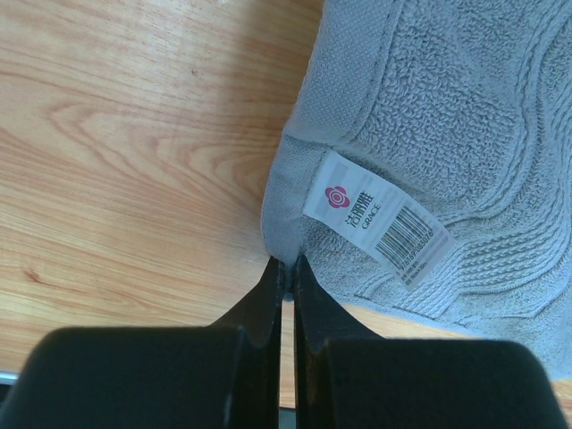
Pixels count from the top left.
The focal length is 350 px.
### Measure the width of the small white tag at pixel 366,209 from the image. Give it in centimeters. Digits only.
2.9

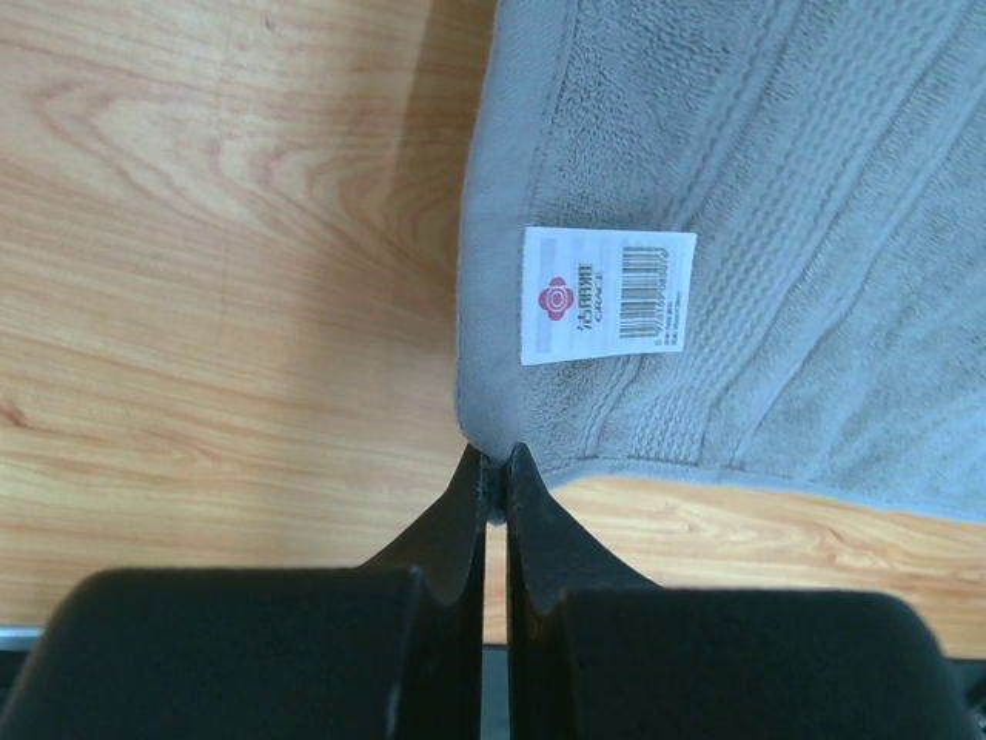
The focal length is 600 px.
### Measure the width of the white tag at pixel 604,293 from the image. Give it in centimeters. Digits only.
3.4

